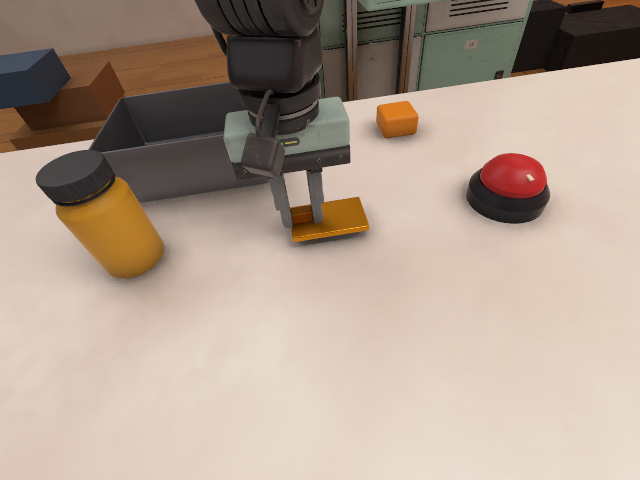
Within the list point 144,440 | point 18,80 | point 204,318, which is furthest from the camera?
point 18,80

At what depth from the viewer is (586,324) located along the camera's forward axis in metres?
0.31

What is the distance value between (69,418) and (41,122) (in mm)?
2341

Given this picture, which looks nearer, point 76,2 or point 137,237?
point 137,237

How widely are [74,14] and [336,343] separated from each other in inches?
183.65

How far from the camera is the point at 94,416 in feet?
0.95

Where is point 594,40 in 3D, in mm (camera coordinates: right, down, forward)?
(1770, -1286, 2200)

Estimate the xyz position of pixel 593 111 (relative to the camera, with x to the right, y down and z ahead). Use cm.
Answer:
(44.0, -20.7, 54.8)

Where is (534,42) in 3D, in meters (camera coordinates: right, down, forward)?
(1.464, -1.348, 2.329)

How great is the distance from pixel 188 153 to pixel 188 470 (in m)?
0.35

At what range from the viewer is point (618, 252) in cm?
35.8

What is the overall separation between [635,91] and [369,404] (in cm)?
69.7

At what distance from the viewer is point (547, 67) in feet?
7.97

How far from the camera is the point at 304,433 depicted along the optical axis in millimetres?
268

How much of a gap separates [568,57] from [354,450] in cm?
291.3

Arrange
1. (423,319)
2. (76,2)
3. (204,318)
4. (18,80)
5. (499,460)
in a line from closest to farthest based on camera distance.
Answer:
(499,460) < (423,319) < (204,318) < (18,80) < (76,2)

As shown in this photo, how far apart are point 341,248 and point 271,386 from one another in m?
0.17

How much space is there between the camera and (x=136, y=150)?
427 millimetres

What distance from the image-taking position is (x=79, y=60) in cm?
354.0

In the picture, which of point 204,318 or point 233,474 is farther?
point 204,318

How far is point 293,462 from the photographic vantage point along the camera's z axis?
10.04 inches

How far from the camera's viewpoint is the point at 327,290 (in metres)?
0.36

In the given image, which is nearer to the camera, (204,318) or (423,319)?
(423,319)
